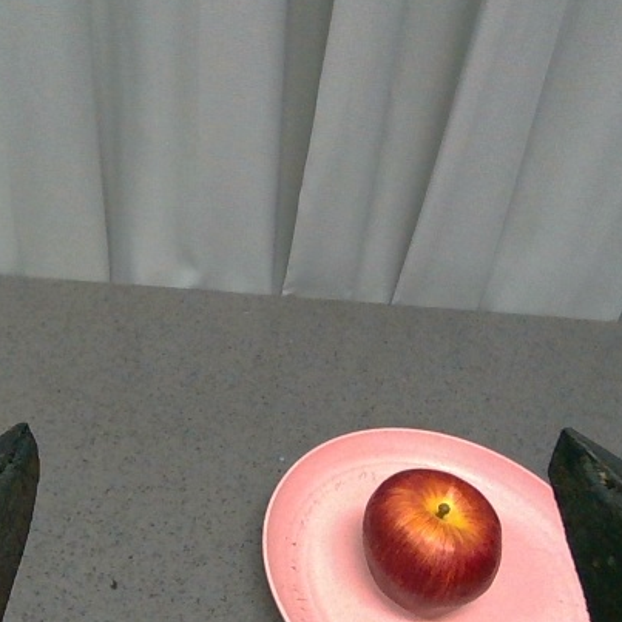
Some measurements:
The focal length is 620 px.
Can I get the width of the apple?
3.1 inches
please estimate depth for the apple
13.8 inches
